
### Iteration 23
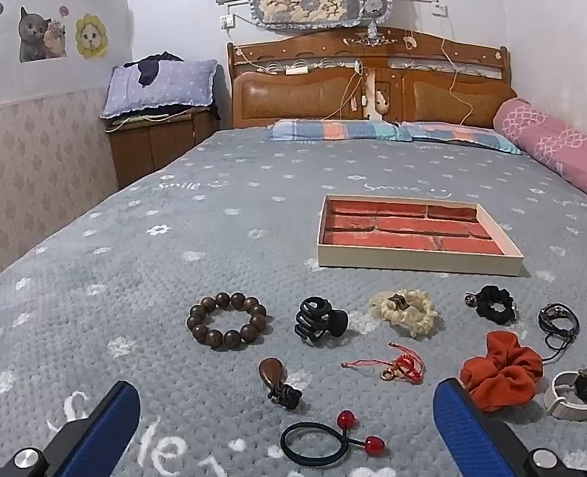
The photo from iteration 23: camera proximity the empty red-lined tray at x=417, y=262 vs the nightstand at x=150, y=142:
The empty red-lined tray

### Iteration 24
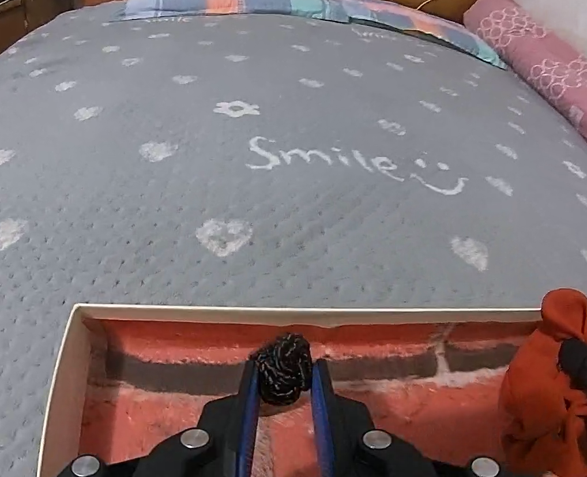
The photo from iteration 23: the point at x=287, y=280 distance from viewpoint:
482 millimeters

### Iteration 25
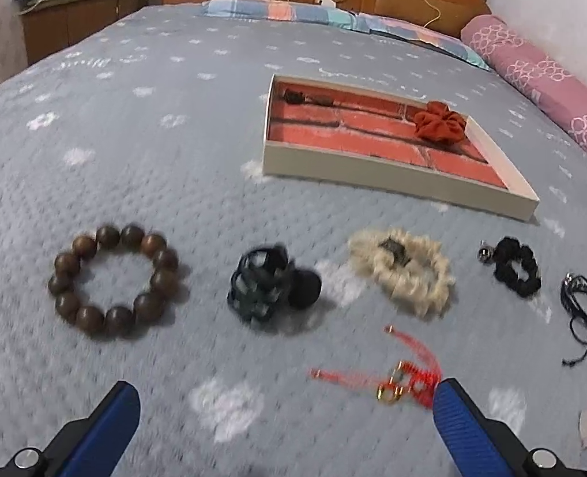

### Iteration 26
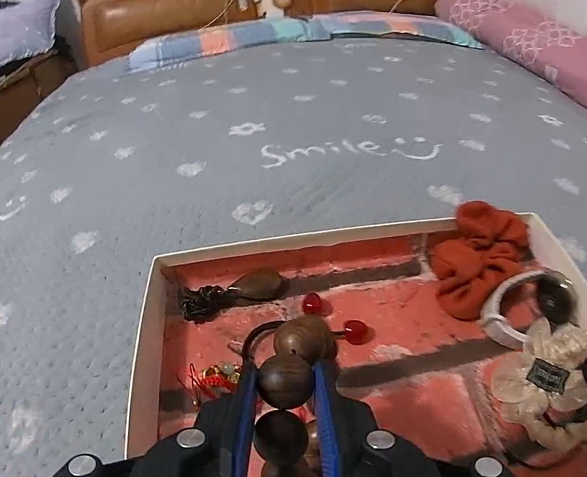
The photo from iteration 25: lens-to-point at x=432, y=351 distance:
217 millimeters
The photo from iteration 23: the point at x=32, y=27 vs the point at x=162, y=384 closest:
The point at x=162, y=384
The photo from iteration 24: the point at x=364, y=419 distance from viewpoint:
81 millimeters
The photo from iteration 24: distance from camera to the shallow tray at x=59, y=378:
125 millimeters
